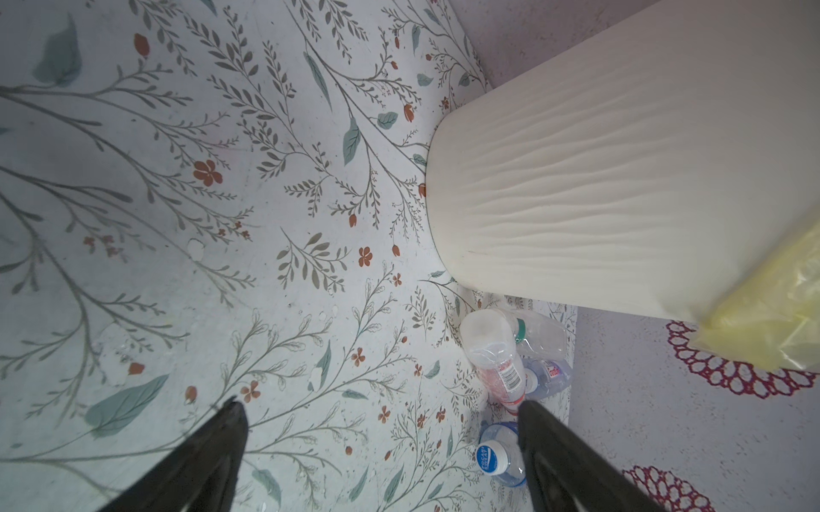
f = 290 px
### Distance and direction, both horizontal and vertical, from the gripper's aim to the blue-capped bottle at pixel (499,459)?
13.1 centimetres right / 25.0 centimetres down

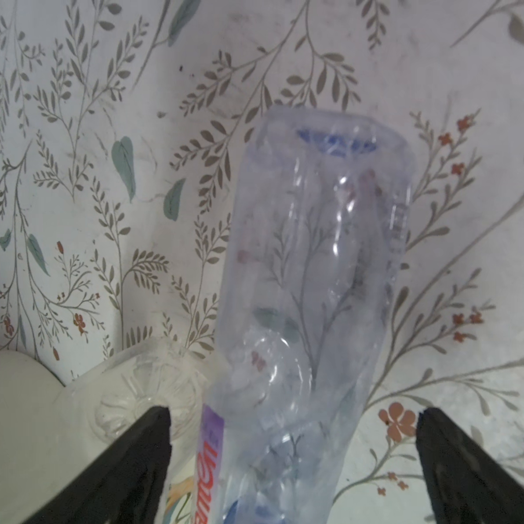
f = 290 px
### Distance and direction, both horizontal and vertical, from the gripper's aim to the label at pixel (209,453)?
2.8 centimetres left / 1.1 centimetres down

